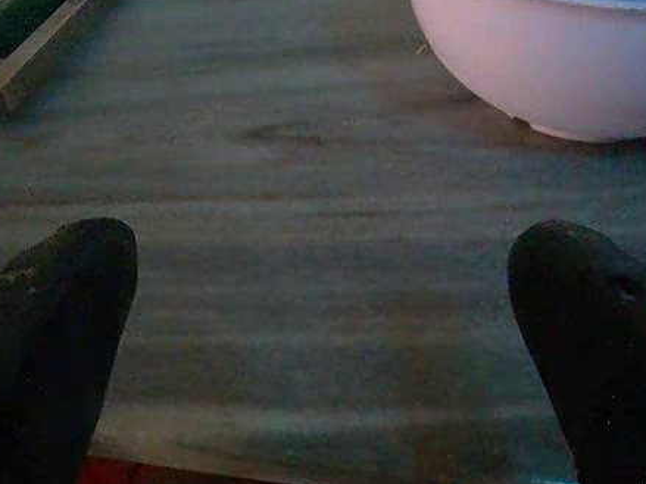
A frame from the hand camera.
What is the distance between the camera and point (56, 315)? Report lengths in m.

Roughly 0.069m.

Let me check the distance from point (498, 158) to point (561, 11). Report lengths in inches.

Looks like 2.4in.

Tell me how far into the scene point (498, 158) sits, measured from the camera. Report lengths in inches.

It's roughly 7.8in from the lens.

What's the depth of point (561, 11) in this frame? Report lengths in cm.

The depth is 14.3cm.

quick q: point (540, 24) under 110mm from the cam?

no

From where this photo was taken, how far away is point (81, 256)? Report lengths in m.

Roughly 0.080m from the viewpoint.

